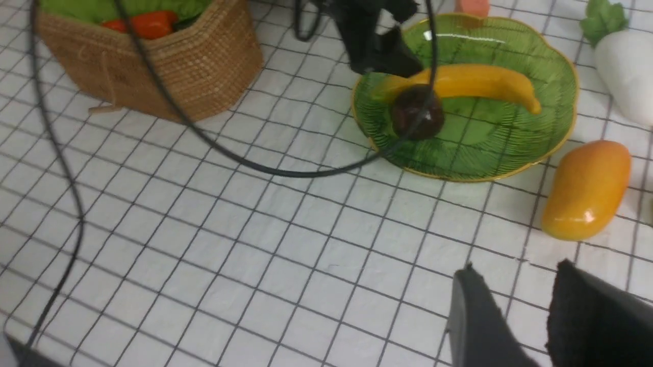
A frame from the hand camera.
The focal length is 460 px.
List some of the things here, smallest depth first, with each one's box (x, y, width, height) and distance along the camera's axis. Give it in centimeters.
1. orange mango: [542, 141, 89, 100]; 43.8 cm
2. dark purple fruit: [391, 84, 53, 57]; 50.6 cm
3. white radish: [581, 0, 72, 126]; 51.4 cm
4. yellow banana: [372, 64, 169, 50]; 53.2 cm
5. green leaf-shaped plate: [353, 14, 226, 167]; 53.8 cm
6. woven basket: [38, 0, 225, 122]; 54.4 cm
7. red pepper: [102, 11, 76, 29]; 58.9 cm

